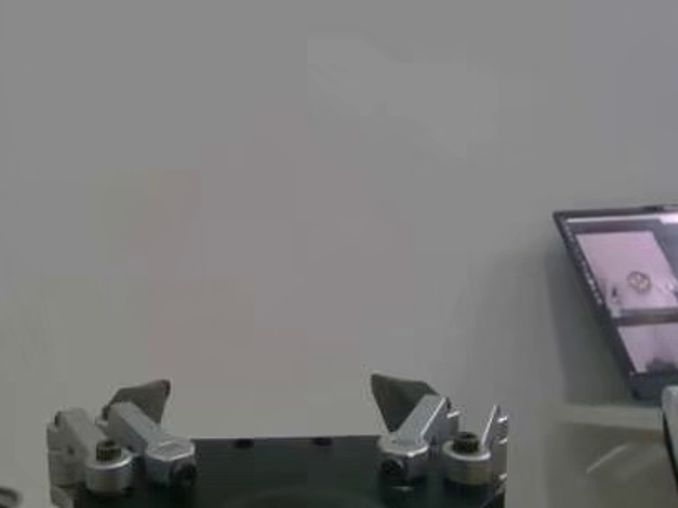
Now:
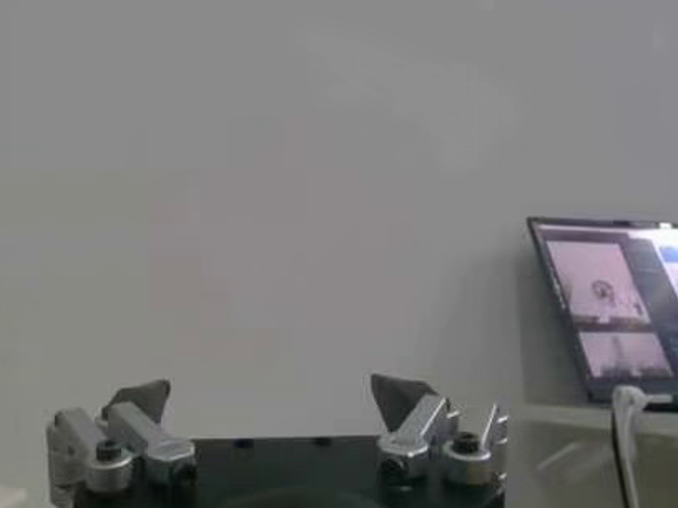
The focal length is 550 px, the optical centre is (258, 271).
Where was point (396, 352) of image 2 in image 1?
[430, 361]
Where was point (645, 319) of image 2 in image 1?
out of view
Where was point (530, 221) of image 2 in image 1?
[557, 216]
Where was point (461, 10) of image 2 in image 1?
[467, 6]
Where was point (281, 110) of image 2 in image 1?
[293, 126]
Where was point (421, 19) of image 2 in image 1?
[427, 19]
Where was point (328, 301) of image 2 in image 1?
[357, 315]
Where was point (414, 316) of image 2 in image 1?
[445, 323]
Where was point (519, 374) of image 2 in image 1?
[558, 373]
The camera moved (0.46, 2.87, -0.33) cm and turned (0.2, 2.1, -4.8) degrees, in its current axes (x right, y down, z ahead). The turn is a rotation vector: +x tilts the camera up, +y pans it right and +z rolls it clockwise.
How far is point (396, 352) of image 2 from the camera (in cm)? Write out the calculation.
In image 1: (430, 361)
Lens distortion: small
Corrected for the turn = (430, 361) rotated by (-0.2, -2.1, 4.8) degrees = (400, 375)
Shift in y = 375 − 352 = 23 px
Pixels from centre = 375 − 271 = 104 px
Depth = (focal length × move down − pixels from centre × move ahead) / shift = (550 × 2.87 − 104 × (-0.33)) / 23 = (1578.5 − (-34.32)) / 23 = 1612.82 / 23 = 70.1 cm
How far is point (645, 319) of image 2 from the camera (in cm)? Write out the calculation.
In image 1: out of view, so can't triangulate
Depth ≈ 67.7 cm
